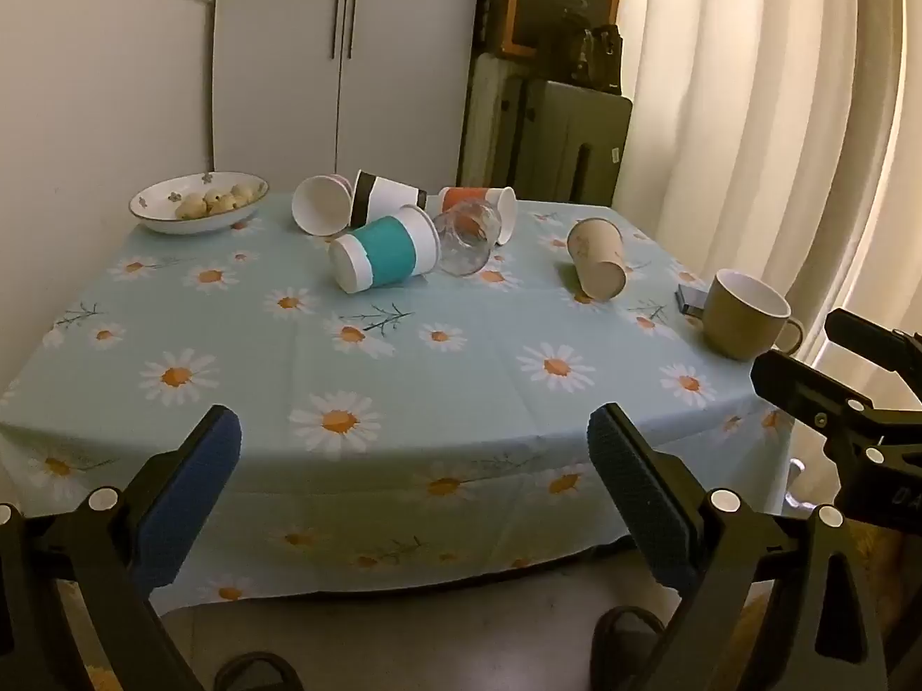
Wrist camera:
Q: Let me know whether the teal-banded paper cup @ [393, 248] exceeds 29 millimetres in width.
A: Yes.
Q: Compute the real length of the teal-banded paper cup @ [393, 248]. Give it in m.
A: Approx. 0.107 metres.
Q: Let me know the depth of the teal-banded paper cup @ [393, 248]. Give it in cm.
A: Approx. 40.5 centimetres.
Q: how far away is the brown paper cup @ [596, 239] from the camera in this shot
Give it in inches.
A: Approx. 18.1 inches.
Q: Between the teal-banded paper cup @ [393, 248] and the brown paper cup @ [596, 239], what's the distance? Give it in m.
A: Approx. 0.232 metres.
